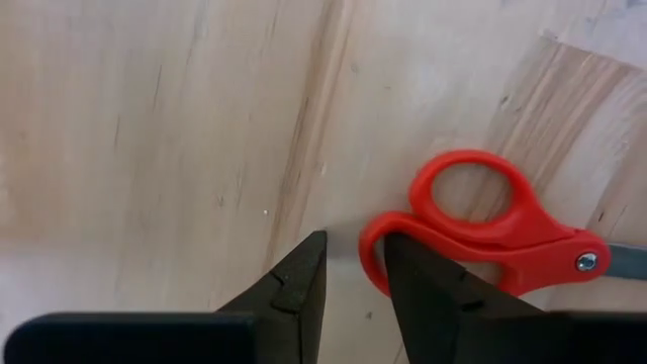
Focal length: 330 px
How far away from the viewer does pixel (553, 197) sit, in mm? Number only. 104
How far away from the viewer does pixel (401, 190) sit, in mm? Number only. 106
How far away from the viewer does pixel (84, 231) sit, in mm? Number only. 113
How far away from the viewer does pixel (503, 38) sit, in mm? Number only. 93
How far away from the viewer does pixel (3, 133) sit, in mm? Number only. 105
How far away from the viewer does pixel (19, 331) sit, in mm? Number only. 35
